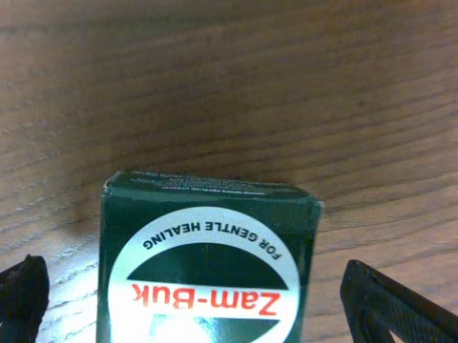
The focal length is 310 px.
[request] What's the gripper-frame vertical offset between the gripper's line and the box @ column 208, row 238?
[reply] Up by 0.7 inches
